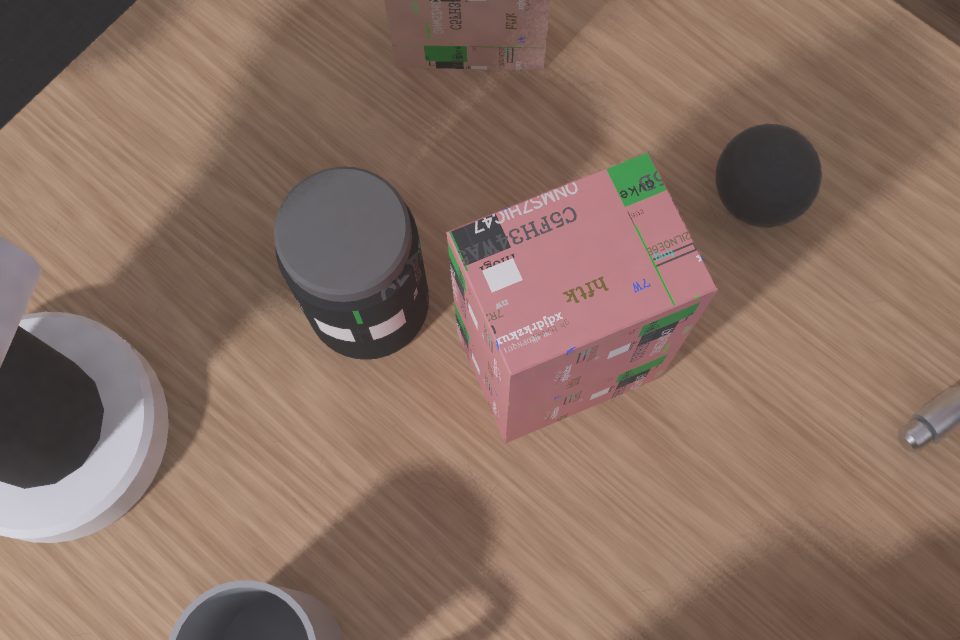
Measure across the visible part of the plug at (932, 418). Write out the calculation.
Actual size ≈ 1.8 cm
Opposite edges: (924, 407), (945, 436)
Apparent size = sqrt((945 - 924)^2 + (436 - 407)^2) = 36 px
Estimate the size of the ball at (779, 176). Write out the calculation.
Actual size ≈ 5.5 cm
Opposite edges: (715, 176), (821, 176)
Apparent size = 821 - 715 = 106 px
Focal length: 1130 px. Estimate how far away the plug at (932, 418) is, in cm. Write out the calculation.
Distance = focal length * actual size / apparent size = 1130 * 1.8 / 36 = 56.5 cm
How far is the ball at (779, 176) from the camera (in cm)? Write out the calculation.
Distance = focal length * actual size / apparent size = 1130 * 5.5 / 106 = 58.6 cm
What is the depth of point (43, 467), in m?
0.54
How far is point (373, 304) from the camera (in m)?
0.53
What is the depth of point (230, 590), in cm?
50.4
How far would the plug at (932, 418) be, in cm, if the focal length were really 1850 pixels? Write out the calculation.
Distance = focal length * actual size / apparent size = 1850 * 1.8 / 36 = 92.5 cm
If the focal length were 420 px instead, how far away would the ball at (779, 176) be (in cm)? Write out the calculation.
Distance = focal length * actual size / apparent size = 420 * 5.5 / 106 = 21.8 cm
